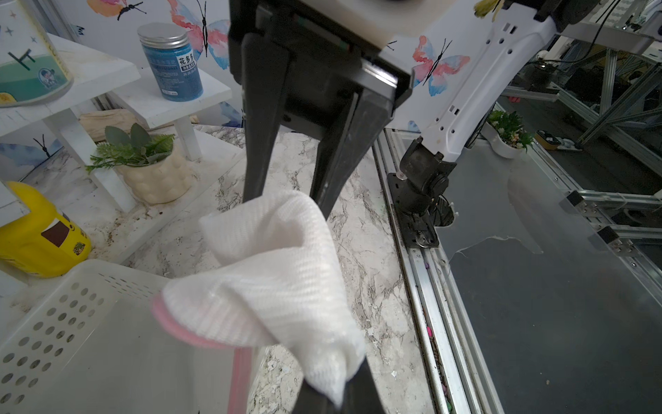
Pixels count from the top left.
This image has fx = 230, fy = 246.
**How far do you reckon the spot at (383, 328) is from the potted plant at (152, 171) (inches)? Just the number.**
17.5

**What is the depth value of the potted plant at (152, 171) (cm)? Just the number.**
39.1

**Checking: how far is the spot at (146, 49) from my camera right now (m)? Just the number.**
0.342

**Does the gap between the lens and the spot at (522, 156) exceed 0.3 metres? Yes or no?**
yes

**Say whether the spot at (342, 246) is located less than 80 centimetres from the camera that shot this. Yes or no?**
yes

